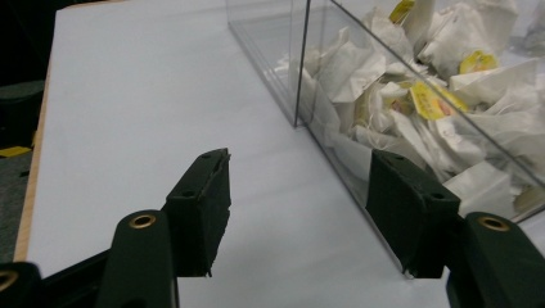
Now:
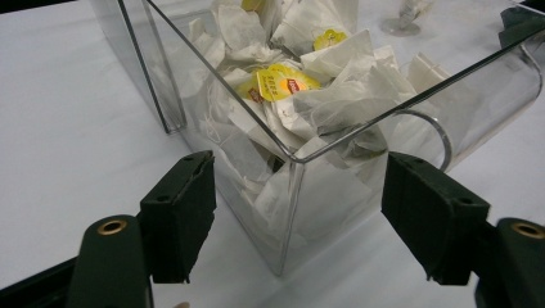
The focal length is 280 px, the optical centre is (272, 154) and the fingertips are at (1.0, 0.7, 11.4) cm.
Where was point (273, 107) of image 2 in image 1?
[429, 125]
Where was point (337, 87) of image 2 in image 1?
[505, 117]
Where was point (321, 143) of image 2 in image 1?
[493, 169]
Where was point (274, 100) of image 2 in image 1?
[431, 119]
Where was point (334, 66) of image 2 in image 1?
[490, 91]
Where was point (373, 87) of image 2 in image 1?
[542, 121]
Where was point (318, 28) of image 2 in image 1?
[466, 49]
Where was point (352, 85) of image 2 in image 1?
[521, 116]
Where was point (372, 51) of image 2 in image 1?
[534, 81]
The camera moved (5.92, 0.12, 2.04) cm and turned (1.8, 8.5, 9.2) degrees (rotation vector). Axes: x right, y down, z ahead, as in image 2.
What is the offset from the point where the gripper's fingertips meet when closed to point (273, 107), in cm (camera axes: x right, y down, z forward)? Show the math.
Same point in image 1: (429, 125)
Lens distortion: small
Without the rotation = (429, 125) rotated by (-1.8, -8.5, -9.2) degrees = (373, 116)
Parallax in x = 373 − 273 = 100 px
Pixels from centre = 373 − 272 = 101 px
Depth = (focal length × move right − pixels from centre × move ahead) / parallax = (280 × 5.92 − 101 × 2.04) / 100 = (1657.6 − 206.04) / 100 = 1451.56 / 100 = 14.5 cm
Right of the camera = (x − centre x) × depth / focal length = (273 − 272) × 14.5 / 280 = 0.1 cm
Down from the camera = (y − centre y) × depth / focal length = (107 − 154) × 14.5 / 280 = -2.4 cm
Offset = (right, down, depth) − fingertips = (0.1, -2.4, 14.5) − (1.0, 0.7, 11.4) = (-0.9, -3.1, 3.1) cm
Between the fingers? no
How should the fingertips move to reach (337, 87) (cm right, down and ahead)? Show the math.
Same point in image 1: (505, 117)
Lens distortion: small
Without the rotation = (505, 117) rotated by (-1.8, -8.5, -9.2) degrees = (434, 99)
Parallax in x = 434 − 337 = 97 px
Pixels from centre = 434 − 272 = 162 px
Depth = (focal length × move right − pixels from centre × move ahead) / parallax = (280 × 5.92 − 162 × 2.04) / 97 = (1657.6 − 330.48) / 97 = 1327.12 / 97 = 13.7 cm
Right of the camera = (x − centre x) × depth / focal length = (337 − 272) × 13.7 / 280 = 3.2 cm
Down from the camera = (y − centre y) × depth / focal length = (87 − 154) × 13.7 / 280 = -3.3 cm
Offset = (right, down, depth) − fingertips = (3.2, -3.3, 13.7) − (1.0, 0.7, 11.4) = (2.2, -4.0, 2.3) cm
Between the fingers? no
